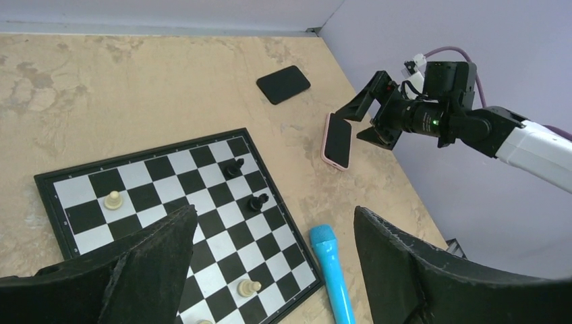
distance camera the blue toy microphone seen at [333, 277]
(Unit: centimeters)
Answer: 50.0 cm
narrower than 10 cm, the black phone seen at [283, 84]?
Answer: yes
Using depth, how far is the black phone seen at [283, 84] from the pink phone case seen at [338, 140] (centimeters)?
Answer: 18.6 cm
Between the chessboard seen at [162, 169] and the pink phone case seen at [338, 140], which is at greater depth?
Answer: the pink phone case
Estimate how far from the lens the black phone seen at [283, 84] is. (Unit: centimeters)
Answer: 68.4 cm
